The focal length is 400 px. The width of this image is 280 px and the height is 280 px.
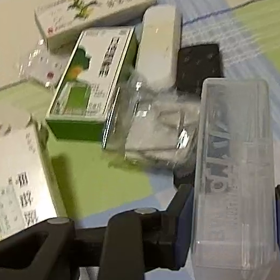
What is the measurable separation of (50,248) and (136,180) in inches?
8.75

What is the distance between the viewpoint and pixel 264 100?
0.153 meters

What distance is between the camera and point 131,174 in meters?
0.315

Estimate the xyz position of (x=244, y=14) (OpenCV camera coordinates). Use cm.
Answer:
(10.7, -13.2, 39.5)

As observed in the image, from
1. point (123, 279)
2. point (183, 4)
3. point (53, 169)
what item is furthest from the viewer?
point (183, 4)

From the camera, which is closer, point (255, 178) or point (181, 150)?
point (255, 178)

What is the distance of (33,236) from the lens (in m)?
0.097

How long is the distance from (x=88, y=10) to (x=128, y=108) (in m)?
0.130

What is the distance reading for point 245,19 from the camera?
0.391 m

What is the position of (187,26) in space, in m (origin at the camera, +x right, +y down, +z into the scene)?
(0.047, -0.117, 0.401)

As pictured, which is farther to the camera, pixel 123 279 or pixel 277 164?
pixel 277 164

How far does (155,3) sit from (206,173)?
307 millimetres

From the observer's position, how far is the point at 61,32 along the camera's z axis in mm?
374

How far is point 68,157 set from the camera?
1.106ft

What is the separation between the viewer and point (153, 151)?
29.3 cm

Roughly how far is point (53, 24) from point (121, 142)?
15.1 cm

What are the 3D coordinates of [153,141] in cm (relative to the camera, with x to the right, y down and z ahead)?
(1.0, 0.1, 29.6)

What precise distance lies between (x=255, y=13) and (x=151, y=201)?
9.13 inches

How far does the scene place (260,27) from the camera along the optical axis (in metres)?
0.380

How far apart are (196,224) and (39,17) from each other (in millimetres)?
308

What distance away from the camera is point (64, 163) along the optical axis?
0.334 metres

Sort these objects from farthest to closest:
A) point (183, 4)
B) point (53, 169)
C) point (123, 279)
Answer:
point (183, 4) → point (53, 169) → point (123, 279)

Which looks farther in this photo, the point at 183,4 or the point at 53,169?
the point at 183,4
